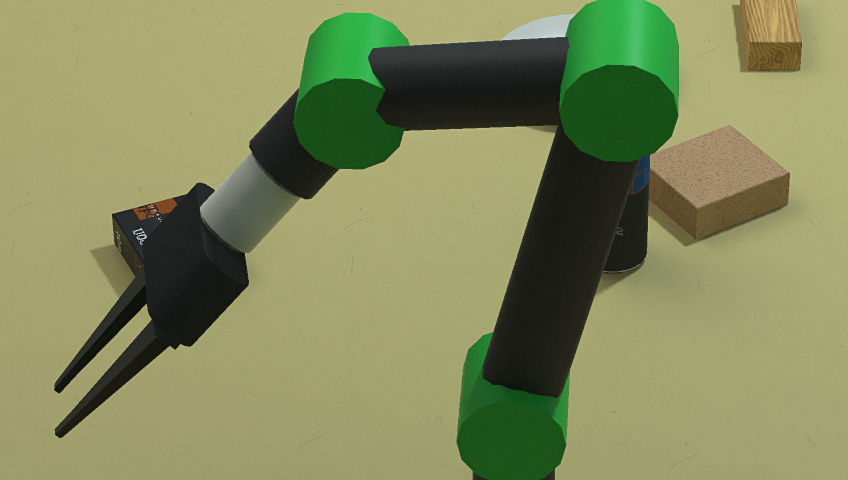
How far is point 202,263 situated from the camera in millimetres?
1991

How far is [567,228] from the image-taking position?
1.942 meters

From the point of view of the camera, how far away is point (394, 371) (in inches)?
92.13

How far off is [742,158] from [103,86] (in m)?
0.533

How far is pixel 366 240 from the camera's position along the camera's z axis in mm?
2469

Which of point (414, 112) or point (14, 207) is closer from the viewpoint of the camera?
point (414, 112)

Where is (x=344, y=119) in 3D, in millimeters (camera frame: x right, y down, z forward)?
(-49, -74, 1986)

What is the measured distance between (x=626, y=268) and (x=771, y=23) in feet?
1.090

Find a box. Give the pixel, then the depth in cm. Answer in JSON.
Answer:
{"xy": [716, 181], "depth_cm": 247.2}

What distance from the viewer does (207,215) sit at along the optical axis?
2.030m

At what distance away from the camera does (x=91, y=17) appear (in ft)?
8.955

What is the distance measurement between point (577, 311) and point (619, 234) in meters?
0.425

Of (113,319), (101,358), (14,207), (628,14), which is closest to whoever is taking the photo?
(628,14)

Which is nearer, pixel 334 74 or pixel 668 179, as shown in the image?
pixel 334 74

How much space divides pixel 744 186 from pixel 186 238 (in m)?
0.586

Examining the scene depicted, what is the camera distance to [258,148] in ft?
6.612

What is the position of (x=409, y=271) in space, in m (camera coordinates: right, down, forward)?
(-0.011, 0.024, 2.436)

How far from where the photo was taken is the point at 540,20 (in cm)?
267.9
